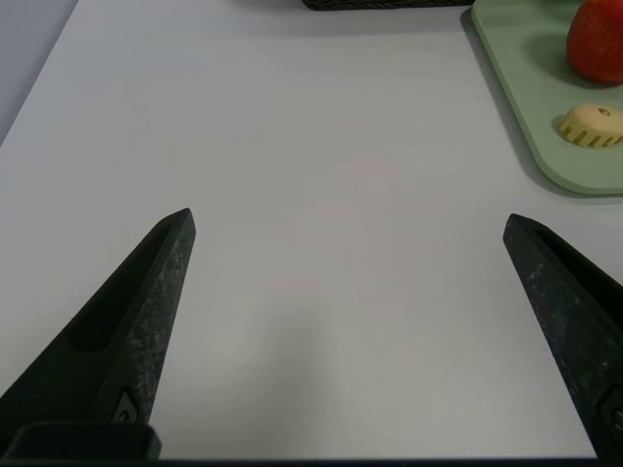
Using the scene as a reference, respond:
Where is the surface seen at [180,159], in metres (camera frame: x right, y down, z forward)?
(-0.103, -0.058, 0.330)

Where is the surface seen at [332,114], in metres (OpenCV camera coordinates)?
(0.018, -0.101, 0.355)

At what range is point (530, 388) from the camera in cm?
22.6

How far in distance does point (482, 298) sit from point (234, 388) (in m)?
0.16

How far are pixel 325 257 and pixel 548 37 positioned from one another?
332mm

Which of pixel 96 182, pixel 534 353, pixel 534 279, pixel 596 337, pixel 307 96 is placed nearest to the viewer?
pixel 596 337

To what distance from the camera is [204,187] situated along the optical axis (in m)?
0.31

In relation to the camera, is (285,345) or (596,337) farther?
(285,345)

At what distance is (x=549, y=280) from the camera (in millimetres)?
99

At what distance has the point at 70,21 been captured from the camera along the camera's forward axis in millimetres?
447

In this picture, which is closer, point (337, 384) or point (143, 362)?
point (143, 362)

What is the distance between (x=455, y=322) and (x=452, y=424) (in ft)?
0.19

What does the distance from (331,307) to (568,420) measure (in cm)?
14.0

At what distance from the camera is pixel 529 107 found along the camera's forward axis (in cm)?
35.0

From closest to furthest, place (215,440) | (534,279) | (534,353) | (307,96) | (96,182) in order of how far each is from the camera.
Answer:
(534,279)
(215,440)
(534,353)
(96,182)
(307,96)

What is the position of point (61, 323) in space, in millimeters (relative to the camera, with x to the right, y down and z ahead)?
(-153, 55, 255)

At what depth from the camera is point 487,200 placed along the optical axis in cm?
29.9

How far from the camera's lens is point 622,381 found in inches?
2.95

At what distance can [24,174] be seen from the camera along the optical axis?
325 millimetres

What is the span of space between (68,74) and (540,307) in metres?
0.44

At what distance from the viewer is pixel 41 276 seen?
0.27 m

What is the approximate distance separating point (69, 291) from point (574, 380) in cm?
27.6

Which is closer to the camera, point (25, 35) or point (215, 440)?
point (215, 440)
